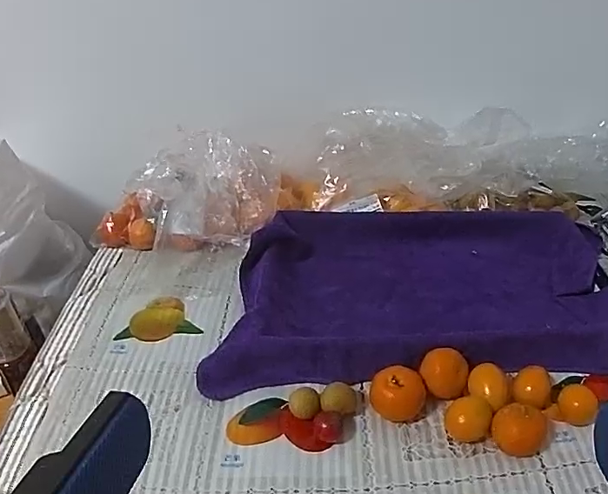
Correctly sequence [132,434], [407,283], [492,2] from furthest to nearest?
[492,2], [407,283], [132,434]

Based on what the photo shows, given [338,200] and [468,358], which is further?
[338,200]

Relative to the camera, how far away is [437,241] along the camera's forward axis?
579mm

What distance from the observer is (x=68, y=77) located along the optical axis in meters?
0.654

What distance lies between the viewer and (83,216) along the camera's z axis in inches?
30.16

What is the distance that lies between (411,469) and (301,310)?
191mm

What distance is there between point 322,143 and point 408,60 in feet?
0.491

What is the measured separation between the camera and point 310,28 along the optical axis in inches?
23.94

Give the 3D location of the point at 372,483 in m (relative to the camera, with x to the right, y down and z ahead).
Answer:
(0.043, 0.161, 0.337)

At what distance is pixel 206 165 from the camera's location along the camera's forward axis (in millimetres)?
606

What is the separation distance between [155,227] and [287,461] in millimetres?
337

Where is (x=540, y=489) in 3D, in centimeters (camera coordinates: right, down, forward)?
(15.7, 16.8, 31.3)

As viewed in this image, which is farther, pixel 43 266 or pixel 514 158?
pixel 43 266

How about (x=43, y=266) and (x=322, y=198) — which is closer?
(x=322, y=198)

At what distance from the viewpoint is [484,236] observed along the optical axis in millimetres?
573

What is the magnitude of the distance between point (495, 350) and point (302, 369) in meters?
0.157

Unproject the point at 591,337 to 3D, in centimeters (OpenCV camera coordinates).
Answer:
(23.7, 7.7, 39.4)

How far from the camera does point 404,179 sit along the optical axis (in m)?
0.619

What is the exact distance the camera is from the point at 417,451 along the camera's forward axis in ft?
1.173

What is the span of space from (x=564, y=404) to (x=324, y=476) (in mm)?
187

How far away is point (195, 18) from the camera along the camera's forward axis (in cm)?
60.9

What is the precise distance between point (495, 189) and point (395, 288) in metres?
0.190

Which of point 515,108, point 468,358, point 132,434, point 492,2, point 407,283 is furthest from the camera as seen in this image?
point 515,108
